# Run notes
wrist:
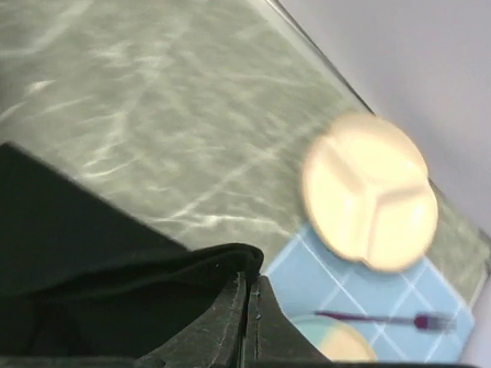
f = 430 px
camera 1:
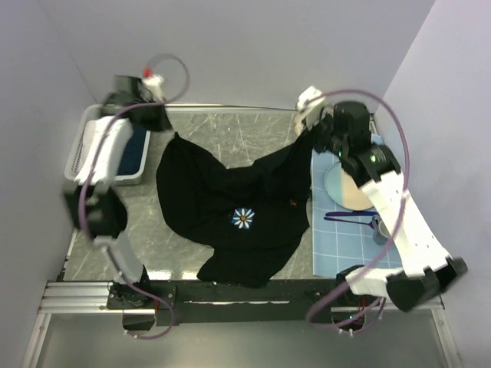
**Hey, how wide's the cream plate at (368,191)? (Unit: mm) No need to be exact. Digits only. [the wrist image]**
208

